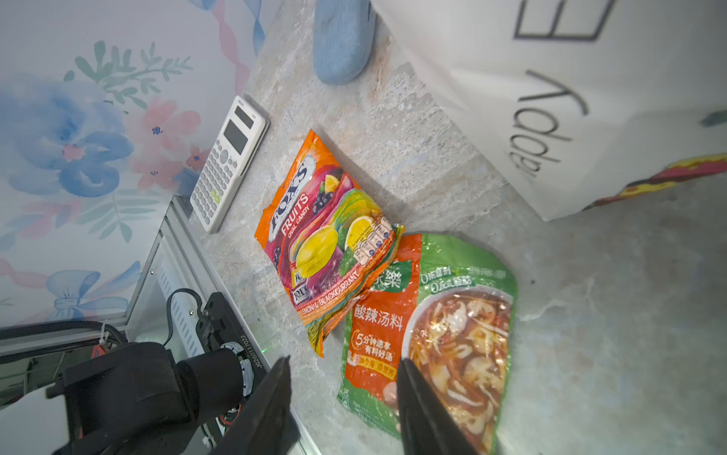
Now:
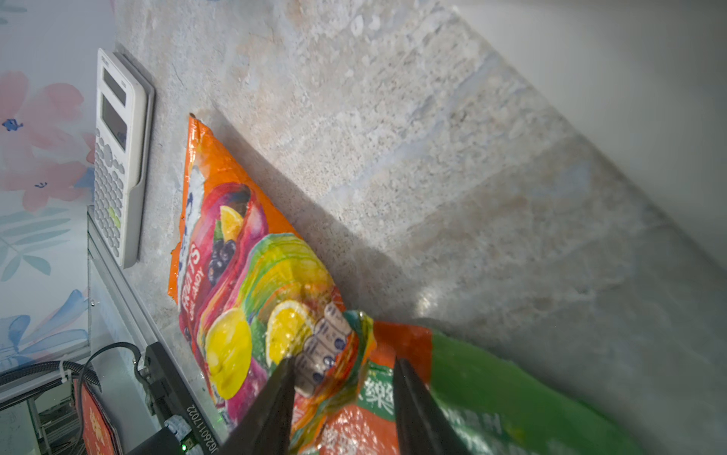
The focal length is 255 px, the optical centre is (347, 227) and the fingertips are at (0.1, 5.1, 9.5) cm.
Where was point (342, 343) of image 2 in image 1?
[387, 234]
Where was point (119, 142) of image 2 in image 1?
[236, 149]
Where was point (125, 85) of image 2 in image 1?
[255, 117]
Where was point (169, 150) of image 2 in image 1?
[271, 156]
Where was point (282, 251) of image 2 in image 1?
[361, 195]
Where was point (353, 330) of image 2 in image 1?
[393, 229]
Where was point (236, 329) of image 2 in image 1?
[328, 234]
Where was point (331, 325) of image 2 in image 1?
[383, 226]
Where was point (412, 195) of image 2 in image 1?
[420, 177]
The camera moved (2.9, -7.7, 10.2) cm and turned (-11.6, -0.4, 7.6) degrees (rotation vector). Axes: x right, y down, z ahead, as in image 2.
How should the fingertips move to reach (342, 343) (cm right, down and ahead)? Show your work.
Same point in image 1: (387, 234)
Lens distortion: small
Corrected for the turn = (387, 234) rotated by (11.6, 0.4, -7.6) degrees = (387, 176)
Shift in y = 176 − 343 = -167 px
Pixels from centre = 176 − 227 = -51 px
Depth = (focal length × move down − pixels from centre × move ahead) / shift = (255 × (-7.7) − (-51) × 10.2) / (-167) = (-1963.5 − (-520.2)) / (-167) = -1443.3 / (-167) = 8.6 cm
Right of the camera ≈ -0.2 cm
Down from the camera ≈ 3.6 cm
From the fingertips = (right, down, depth) − fingertips = (-0.2, 3.6, 8.6) − (0.1, 5.1, 9.5) = (-0.3, -1.5, -0.9) cm
Would the fingertips close on that exact spot? maybe
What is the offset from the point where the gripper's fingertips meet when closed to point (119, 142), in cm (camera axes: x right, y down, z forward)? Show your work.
Same point in image 1: (236, 149)
Lens distortion: small
Corrected for the turn = (236, 149) rotated by (11.6, 0.4, -7.6) degrees = (215, 106)
Shift in x = 215 − 119 = 96 px
Pixels from centre = 215 − 347 = -132 px
Depth = (focal length × move right − pixels from centre × move ahead) / shift = (255 × 2.9 − (-132) × 10.2) / 96 = (739.5 − (-1346.4)) / 96 = 2085.9 / 96 = 21.7 cm
Right of the camera ≈ -19.4 cm
Down from the camera ≈ -6.8 cm
From the fingertips = (right, down, depth) − fingertips = (-19.4, -6.8, 21.7) − (0.1, 5.1, 9.5) = (-19.5, -11.9, 12.2) cm
Would the fingertips close on that exact spot? no
